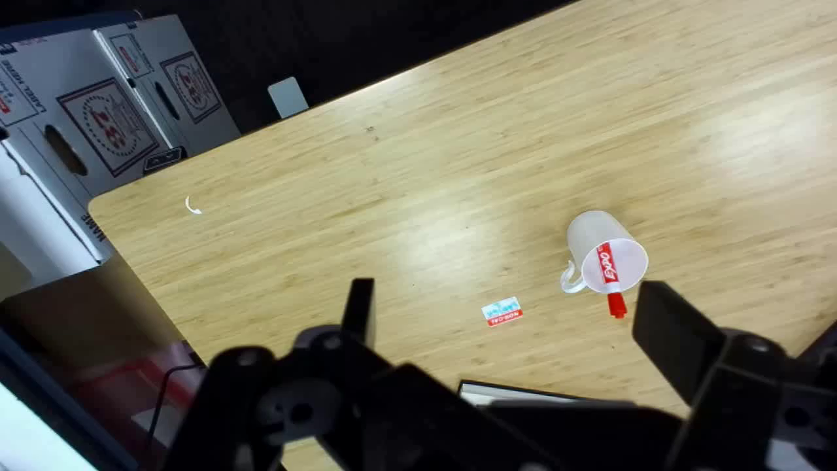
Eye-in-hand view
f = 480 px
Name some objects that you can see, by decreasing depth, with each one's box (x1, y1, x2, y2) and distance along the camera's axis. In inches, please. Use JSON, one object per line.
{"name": "white cardboard box", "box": [94, 15, 241, 156], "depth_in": 42.9}
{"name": "white cardboard box", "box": [0, 30, 169, 261], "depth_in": 31.8}
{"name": "red and blue sticker", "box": [482, 296, 522, 327], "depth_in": 27.0}
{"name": "white mug", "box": [560, 211, 648, 293], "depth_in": 22.3}
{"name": "red expo marker", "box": [596, 242, 627, 319], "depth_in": 21.4}

